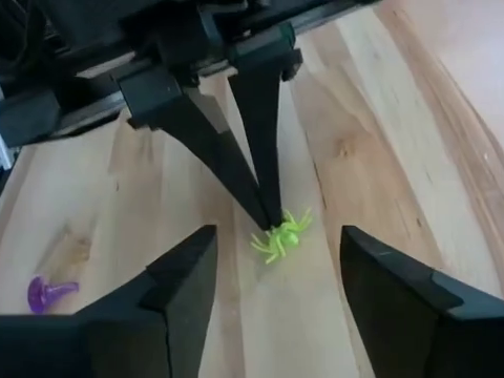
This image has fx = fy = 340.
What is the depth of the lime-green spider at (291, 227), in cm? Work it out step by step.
Physical size ≈ 3.0 cm
Opposite edges: (260, 251), (309, 214)
Size in pixels = √((309 - 260)² + (251 - 214)²) = 61 px
Distance from the camera = focal length × physical size / size in pixels = 340 × 3.0 / 61 = 16.7 cm
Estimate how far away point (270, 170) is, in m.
0.153
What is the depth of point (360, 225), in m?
0.156
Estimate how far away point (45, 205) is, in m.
0.235
